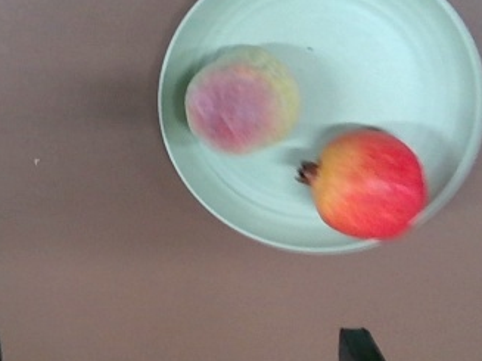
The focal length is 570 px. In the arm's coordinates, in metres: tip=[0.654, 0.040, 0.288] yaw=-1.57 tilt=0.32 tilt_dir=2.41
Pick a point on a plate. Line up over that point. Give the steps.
Plate: at (382, 43)
Where the gripper would land: (261, 109)
Gap right in the image ~ 0.077 m
Gap up in the image ~ 0.032 m
Image right, in the arm's axes = (cos(yaw), sin(yaw)) = (cos(-1.57), sin(-1.57)) = (0.001, -1.000)
Image up, in the arm's axes = (-sin(yaw), cos(yaw)) = (1.000, 0.001)
Move = gap right * image right + gap up * image up = 0.077 * (0.001, -1.000) + 0.032 * (1.000, 0.001) = (0.032, -0.077) m
Target = tip + move = (0.654, 0.040) + (0.032, -0.077) = (0.686, -0.037) m
Length of the move = sqrt(0.032**2 + (-0.077)**2) = 0.083 m
Lined up before the move (within 0.02 m)? 0.083 >= 0.02, so no
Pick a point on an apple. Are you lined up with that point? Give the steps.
Apple: at (370, 183)
Where the gripper would land: (261, 109)
Gap right in the image ~ 0.072 m
Gap up in the image ~ -0.046 m
Image right, in the arm's axes = (cos(yaw), sin(yaw)) = (cos(-1.57), sin(-1.57)) = (0.001, -1.000)
Image up, in the arm's axes = (-sin(yaw), cos(yaw)) = (1.000, 0.001)
Move = gap right * image right + gap up * image up = 0.072 * (0.001, -1.000) + (-0.046) * (1.000, 0.001) = (-0.046, -0.072) m
Target = tip + move = (0.654, 0.040) + (-0.046, -0.072) = (0.608, -0.032) m
Length of the move = sqrt((-0.046)**2 + (-0.072)**2) = 0.085 m
Lined up (within 0.02 m)? 0.085 >= 0.02, so no
